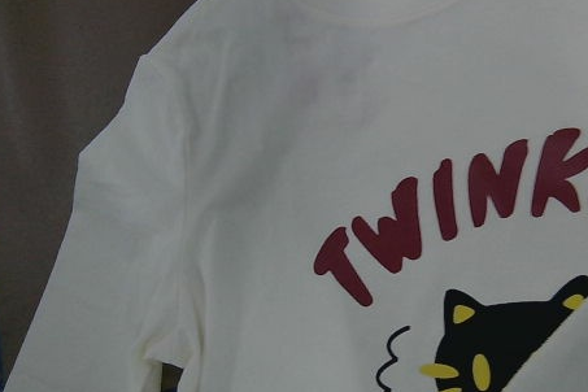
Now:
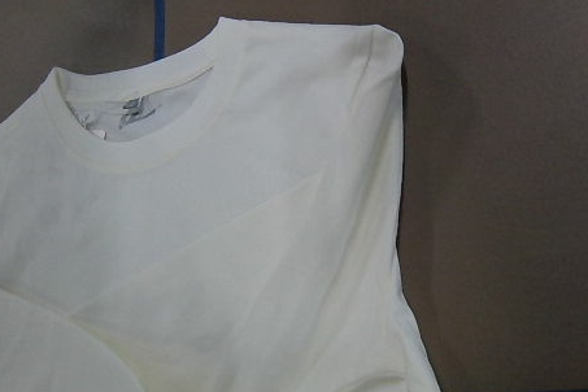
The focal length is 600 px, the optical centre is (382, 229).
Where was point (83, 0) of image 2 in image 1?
out of view
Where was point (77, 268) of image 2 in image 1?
[364, 149]
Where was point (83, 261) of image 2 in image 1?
[372, 139]
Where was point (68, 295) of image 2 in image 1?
[359, 184]
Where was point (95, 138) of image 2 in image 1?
out of view
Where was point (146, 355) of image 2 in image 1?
[505, 233]
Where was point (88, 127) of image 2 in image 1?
out of view
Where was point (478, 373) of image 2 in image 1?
out of view
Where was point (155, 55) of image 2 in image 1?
out of view
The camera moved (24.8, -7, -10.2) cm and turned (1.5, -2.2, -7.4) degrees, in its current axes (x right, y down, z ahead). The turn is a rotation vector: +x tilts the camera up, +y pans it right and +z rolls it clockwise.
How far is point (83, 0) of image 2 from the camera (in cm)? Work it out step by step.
In image 1: out of view, so can't triangulate
Estimated depth ≈ 52.7 cm
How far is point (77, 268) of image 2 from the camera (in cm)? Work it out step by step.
In image 1: (364, 149)
Lens distortion: small
Corrected for the turn = (364, 149) rotated by (-1.5, 2.2, 7.4) degrees = (396, 165)
Disparity in x = 396 - 77 = 319 px
Pixels from centre = 396 - 382 = 14 px
Depth = (focal length * move right - pixels from centre * move ahead) / disparity = (600 * 24.8 - 14 * (-10.2)) / 319 = (14880 - (-142.8)) / 319 = 15022.8 / 319 = 47.1 cm
